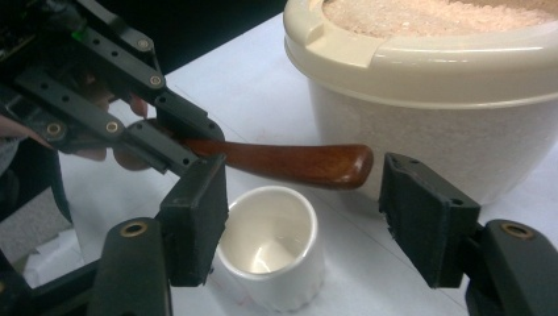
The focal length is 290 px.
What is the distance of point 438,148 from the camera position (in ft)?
0.516

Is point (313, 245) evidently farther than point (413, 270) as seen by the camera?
No

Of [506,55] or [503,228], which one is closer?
[503,228]

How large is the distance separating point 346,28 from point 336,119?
56 millimetres

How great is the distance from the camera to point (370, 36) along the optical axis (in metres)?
0.148

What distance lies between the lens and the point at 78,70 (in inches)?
6.23

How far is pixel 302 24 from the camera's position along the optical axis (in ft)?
0.544

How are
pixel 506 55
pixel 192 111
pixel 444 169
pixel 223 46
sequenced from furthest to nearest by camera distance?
pixel 223 46, pixel 444 169, pixel 192 111, pixel 506 55

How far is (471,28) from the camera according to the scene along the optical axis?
6.71 inches

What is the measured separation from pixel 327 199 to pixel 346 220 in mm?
28

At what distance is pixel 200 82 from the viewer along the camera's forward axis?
46.1 centimetres

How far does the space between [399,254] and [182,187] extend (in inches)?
7.49

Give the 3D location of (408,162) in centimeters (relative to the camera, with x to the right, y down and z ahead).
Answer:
(4.2, 0.2, 9.3)

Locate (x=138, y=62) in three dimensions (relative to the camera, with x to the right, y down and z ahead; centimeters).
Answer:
(-7.0, -4.8, 14.3)

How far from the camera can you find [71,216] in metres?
0.310

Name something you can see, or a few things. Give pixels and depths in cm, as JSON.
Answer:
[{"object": "tub", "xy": [427, 99], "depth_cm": 12.6}]

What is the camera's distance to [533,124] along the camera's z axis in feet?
0.470

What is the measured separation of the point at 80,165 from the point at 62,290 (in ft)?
1.220
